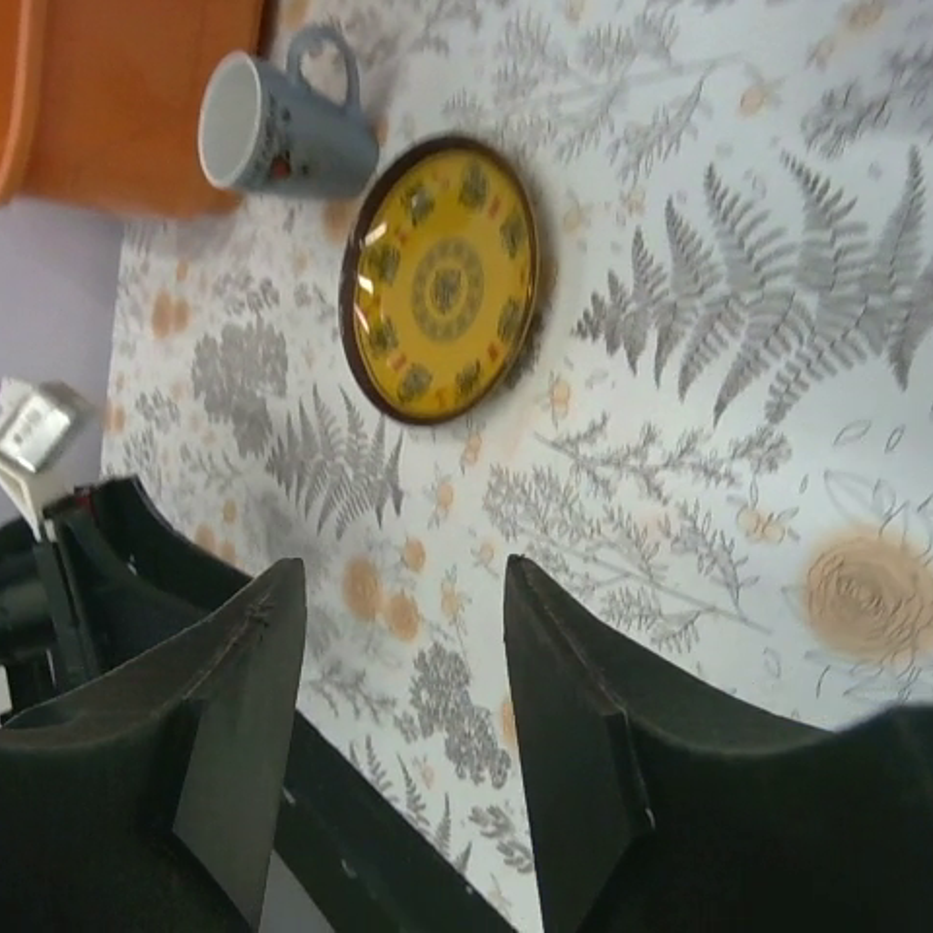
Q1. In the real world, how wide is the grey cup? Report lengths in centimetres. Number only.
A1. 9.6

